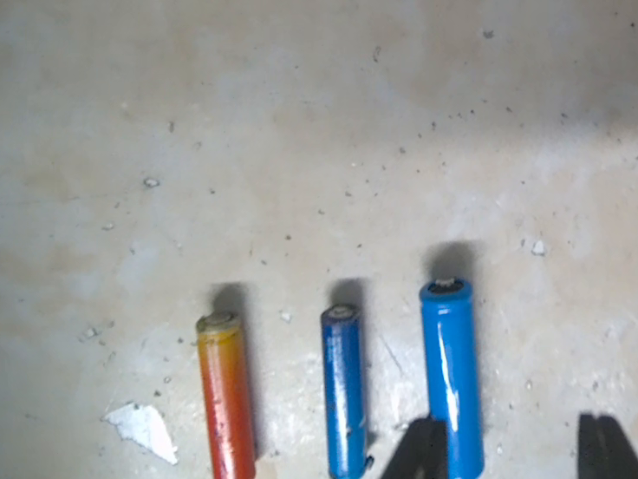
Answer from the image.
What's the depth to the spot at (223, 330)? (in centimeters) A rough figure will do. approx. 16 centimeters
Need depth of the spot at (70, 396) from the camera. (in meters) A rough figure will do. approx. 0.18 meters
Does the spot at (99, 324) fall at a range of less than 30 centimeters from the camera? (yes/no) yes
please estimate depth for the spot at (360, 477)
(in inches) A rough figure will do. approx. 7 inches
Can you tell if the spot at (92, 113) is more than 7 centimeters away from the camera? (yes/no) yes
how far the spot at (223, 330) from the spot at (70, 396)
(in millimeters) approx. 47 millimeters
